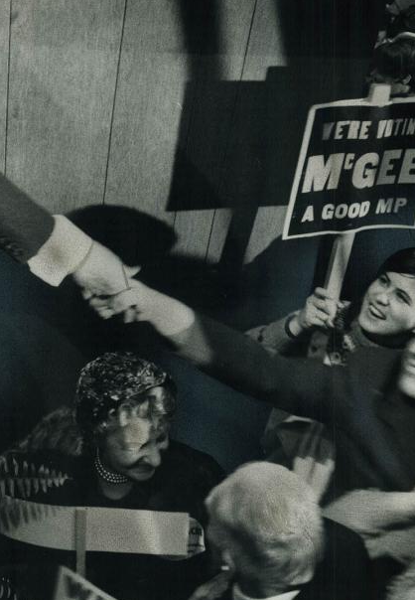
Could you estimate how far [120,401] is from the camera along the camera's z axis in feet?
7.55

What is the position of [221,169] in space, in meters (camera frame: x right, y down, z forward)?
(0.04, -0.32, 2.23)

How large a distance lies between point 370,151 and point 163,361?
743mm

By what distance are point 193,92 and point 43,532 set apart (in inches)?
45.6

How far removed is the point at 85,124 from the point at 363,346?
3.10 ft

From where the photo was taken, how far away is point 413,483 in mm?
2530

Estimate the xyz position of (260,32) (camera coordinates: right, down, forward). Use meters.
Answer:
(0.13, -0.63, 2.13)

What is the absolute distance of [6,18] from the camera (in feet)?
6.35

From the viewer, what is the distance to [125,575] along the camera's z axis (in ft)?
7.95

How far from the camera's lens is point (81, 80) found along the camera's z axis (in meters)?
2.04

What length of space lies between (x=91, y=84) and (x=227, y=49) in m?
0.34

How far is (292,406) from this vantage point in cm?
247

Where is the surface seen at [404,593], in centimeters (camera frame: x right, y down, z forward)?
(53, 79, 259)

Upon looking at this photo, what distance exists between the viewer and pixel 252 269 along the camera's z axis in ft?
7.70

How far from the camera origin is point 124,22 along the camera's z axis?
2.02 m

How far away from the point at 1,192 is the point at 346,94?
0.88m

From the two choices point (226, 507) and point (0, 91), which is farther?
point (226, 507)

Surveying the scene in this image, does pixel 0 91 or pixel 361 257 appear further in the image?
pixel 361 257

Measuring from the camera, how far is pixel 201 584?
2467mm

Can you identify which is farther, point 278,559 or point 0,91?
point 278,559

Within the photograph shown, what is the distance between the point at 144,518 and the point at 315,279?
75cm
